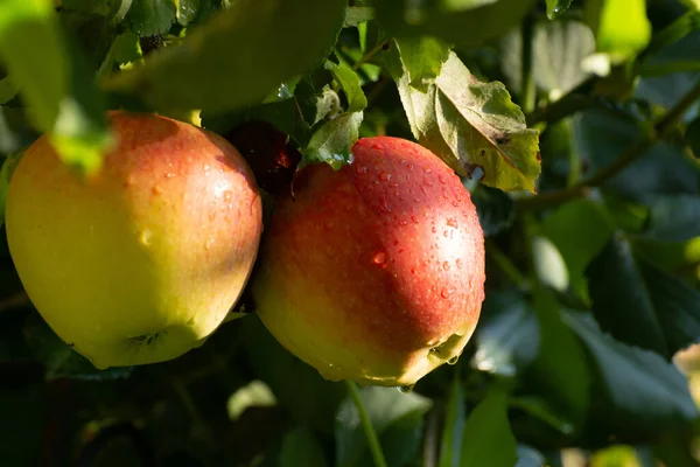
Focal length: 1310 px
**Question:** Do you know how wide the apple at pixel (x=137, y=239) is?
**Answer:** 7 centimetres

**Question:** I'd like the real length of the cluster of apples, please.
**Answer:** 14 centimetres

**Question:** Where along the depth axis is the leaf at pixel (x=471, y=125), counting from the camera?
**Answer:** 43 centimetres

